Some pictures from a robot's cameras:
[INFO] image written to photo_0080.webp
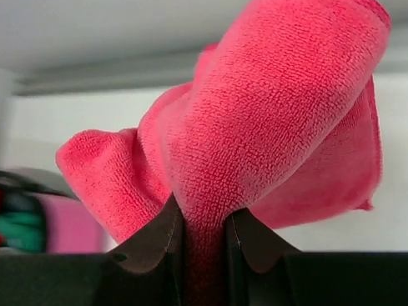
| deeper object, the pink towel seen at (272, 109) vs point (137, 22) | point (137, 22) |
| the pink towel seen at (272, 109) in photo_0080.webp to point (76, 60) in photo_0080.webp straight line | 0.627 m |
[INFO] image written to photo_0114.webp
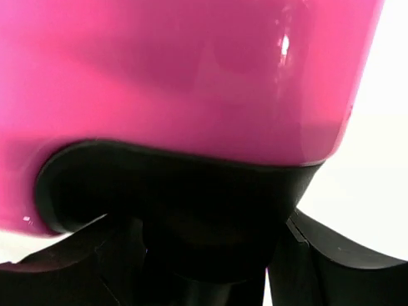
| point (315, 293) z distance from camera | 0.075 m |
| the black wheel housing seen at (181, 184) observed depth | 0.102 m |
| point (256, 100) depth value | 0.090 m |
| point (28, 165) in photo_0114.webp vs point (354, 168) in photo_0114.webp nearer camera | point (28, 165) in photo_0114.webp |
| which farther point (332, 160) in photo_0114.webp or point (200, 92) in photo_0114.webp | point (332, 160) in photo_0114.webp |
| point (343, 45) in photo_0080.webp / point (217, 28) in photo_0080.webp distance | 0.334 m |
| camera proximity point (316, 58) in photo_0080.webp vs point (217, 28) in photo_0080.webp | point (316, 58) in photo_0080.webp |
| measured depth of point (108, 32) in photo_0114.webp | 0.088 m |
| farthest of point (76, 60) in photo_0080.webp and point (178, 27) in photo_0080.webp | point (76, 60) in photo_0080.webp |
